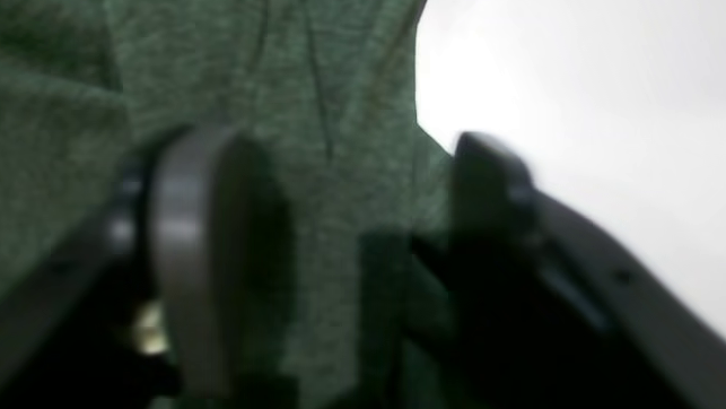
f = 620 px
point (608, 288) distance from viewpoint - 0.076 m
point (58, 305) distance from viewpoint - 0.071 m
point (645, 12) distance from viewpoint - 0.129 m
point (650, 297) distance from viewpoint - 0.075 m
